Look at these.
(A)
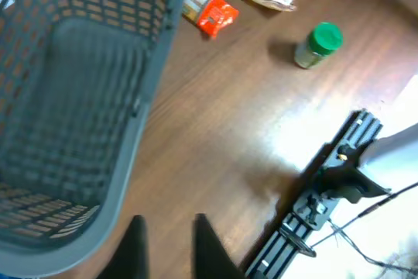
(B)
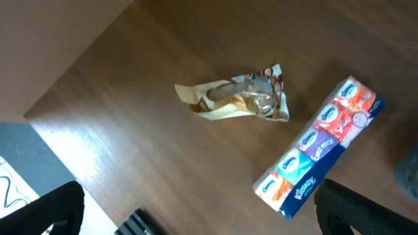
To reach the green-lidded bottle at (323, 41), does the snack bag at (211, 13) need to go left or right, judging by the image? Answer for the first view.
right

